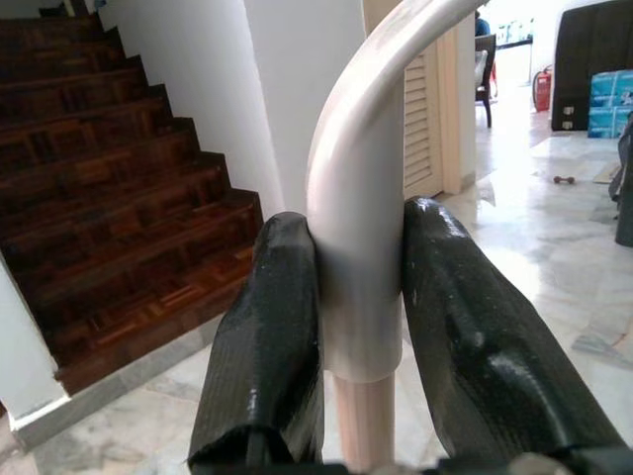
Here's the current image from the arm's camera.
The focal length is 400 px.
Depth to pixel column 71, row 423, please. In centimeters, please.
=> 111.3 cm
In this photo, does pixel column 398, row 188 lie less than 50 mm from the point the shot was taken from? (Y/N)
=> N
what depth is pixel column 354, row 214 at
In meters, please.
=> 0.079 m
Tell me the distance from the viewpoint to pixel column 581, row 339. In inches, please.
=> 42.1 in
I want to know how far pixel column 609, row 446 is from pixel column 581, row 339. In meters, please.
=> 1.217 m
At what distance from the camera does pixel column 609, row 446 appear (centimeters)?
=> 7.5 cm
